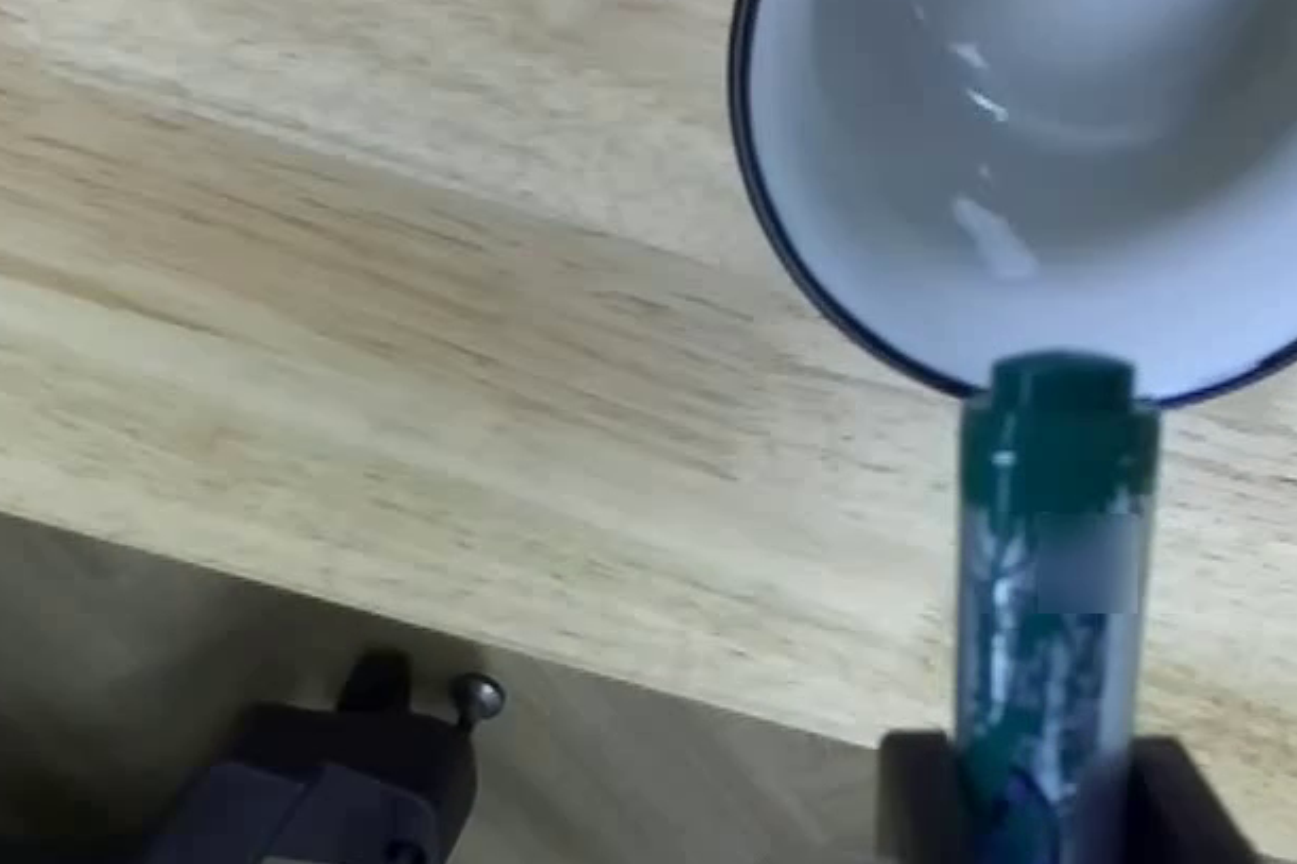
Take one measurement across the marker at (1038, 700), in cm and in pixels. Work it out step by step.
Physical size ~ 1.8 cm
Endpoints: (956, 695), (1132, 706)
Size in the image = sqrt((1132 - 956)**2 + (706 - 695)**2) = 176 px
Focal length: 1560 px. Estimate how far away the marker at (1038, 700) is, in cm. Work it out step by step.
Depth = focal length * physical size / size in the image = 1560 * 1.8 / 176 = 16.0 cm
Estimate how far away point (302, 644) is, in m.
1.367
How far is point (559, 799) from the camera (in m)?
1.459
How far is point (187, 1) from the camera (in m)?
0.296
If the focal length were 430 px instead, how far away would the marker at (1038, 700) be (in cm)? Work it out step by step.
Depth = focal length * physical size / size in the image = 430 * 1.8 / 176 = 4.4 cm
